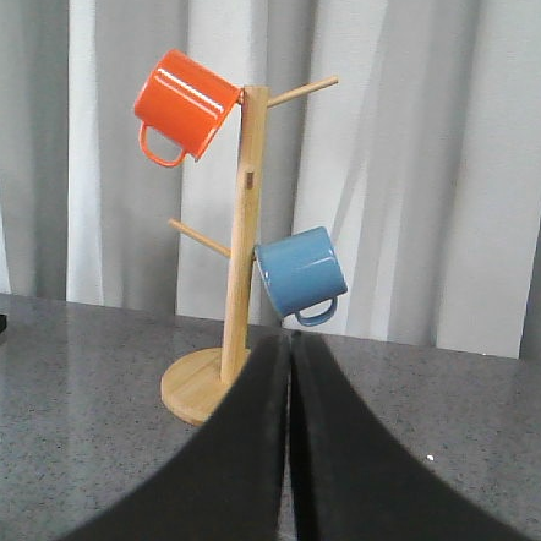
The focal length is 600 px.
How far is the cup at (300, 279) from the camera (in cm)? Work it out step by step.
True size ≈ 6.7 cm
Endpoints: (267, 291), (339, 267)
Size in pixels = √((339 − 267)² + (291 − 267)²) = 76 px
Distance from the camera = focal length × true size ÷ size in pixels = 600 × 6.7 ÷ 76 = 52.9 cm
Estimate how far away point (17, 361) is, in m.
0.596
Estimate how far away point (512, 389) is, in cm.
63.5
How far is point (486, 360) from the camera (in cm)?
69.2
